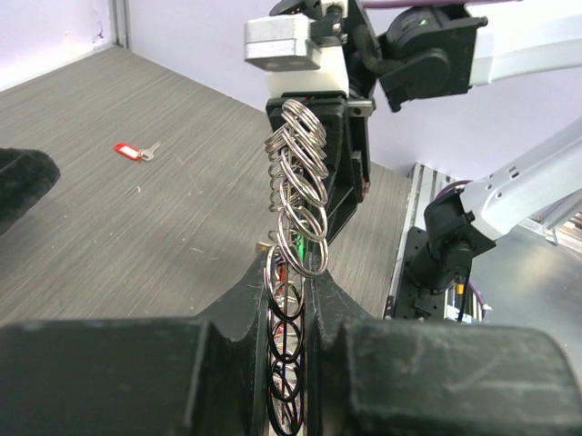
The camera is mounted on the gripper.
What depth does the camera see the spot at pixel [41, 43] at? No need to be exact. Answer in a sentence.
The depth is 65 cm.
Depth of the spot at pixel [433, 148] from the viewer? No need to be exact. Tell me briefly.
74 cm from the camera.
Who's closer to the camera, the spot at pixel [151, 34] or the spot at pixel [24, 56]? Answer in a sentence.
The spot at pixel [24, 56] is closer.
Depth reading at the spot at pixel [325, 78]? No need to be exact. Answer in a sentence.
That's 24 cm.
